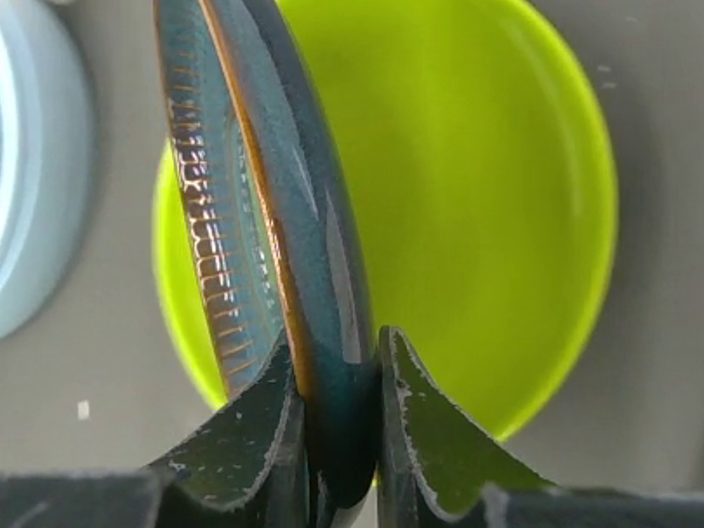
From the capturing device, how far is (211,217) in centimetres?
21.0

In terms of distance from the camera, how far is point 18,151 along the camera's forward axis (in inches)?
10.26

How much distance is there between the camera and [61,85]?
279 millimetres

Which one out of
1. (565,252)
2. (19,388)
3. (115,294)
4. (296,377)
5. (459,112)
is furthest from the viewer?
(19,388)

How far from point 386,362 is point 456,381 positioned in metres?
0.082

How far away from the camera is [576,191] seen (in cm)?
17.1

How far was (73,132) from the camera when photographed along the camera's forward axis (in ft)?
0.923

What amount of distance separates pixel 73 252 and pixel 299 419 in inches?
9.12

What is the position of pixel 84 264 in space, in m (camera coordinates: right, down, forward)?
(-0.115, 0.000, 0.296)

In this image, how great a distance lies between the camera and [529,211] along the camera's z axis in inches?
7.28

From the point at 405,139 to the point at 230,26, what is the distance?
10.8 cm

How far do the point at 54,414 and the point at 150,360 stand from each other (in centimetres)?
6.4

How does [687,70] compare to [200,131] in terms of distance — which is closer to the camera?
[687,70]

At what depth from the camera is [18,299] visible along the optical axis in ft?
0.938

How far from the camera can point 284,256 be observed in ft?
0.341

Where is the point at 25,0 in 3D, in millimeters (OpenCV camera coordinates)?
(-136, -110, 282)

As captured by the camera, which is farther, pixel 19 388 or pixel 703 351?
pixel 19 388

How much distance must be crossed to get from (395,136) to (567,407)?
0.313ft

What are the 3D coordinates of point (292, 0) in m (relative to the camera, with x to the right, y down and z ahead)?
(-0.018, -0.081, 0.207)

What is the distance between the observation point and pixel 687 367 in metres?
0.177

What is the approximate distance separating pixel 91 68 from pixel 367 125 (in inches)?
5.91

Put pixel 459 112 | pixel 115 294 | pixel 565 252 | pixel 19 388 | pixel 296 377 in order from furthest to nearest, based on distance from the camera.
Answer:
pixel 19 388 > pixel 115 294 > pixel 459 112 > pixel 565 252 > pixel 296 377

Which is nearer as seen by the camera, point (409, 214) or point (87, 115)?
point (409, 214)
